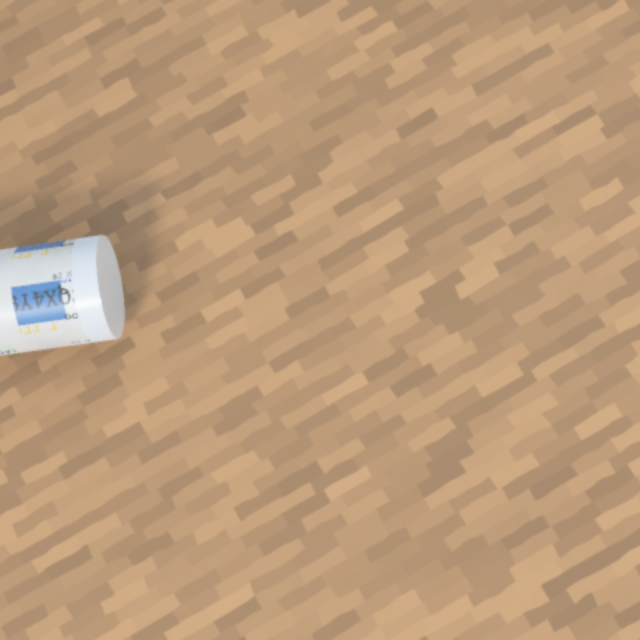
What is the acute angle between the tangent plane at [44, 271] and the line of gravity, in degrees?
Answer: 83
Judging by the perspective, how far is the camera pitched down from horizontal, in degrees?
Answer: 72
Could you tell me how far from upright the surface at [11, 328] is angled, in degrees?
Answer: 39
